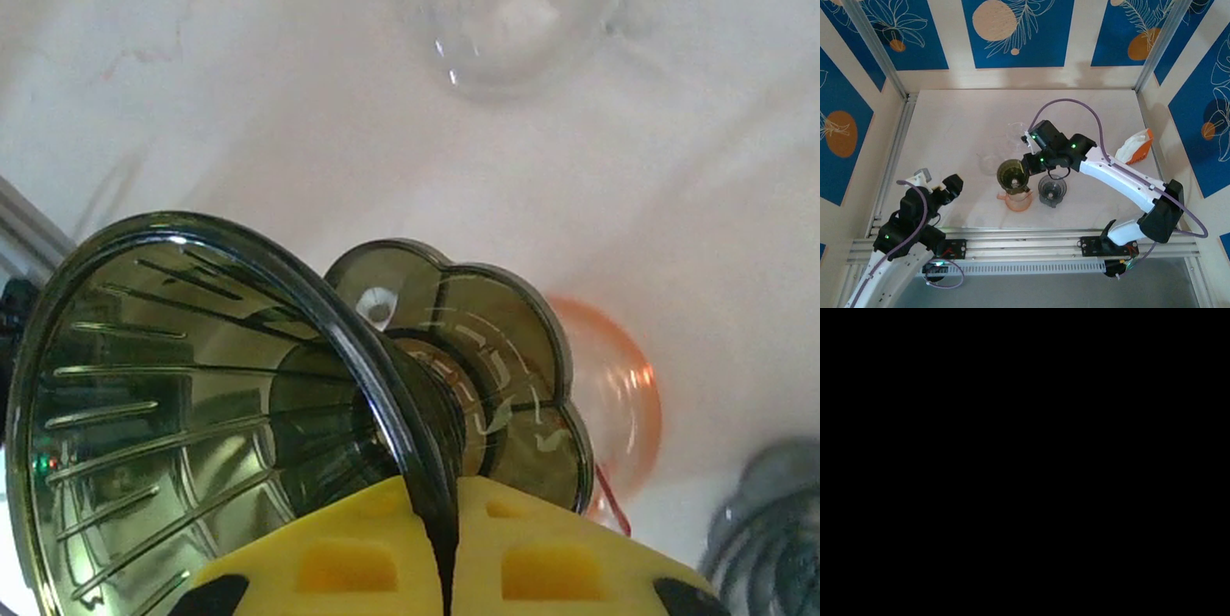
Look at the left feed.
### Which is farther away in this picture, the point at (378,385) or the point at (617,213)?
the point at (617,213)

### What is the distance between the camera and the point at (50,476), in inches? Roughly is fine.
5 inches

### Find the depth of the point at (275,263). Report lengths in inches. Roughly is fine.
3 inches

